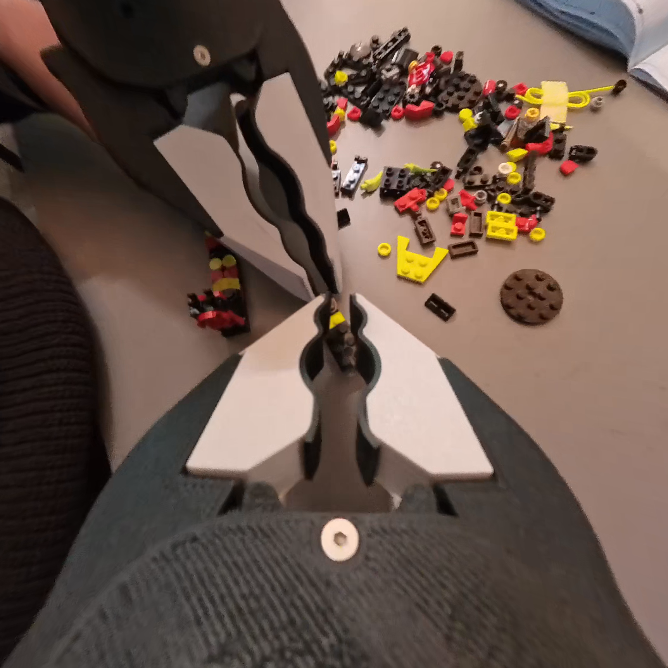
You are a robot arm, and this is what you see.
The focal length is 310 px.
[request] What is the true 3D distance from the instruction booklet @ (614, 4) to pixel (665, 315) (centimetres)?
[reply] roughly 20.1 centimetres
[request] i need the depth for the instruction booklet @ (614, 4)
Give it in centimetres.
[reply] roughly 18.6 centimetres
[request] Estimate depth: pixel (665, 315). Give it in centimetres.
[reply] roughly 16.2 centimetres
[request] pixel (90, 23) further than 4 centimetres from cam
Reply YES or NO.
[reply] YES
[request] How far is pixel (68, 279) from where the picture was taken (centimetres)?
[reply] roughly 19.6 centimetres
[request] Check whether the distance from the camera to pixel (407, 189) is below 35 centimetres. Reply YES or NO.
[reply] YES
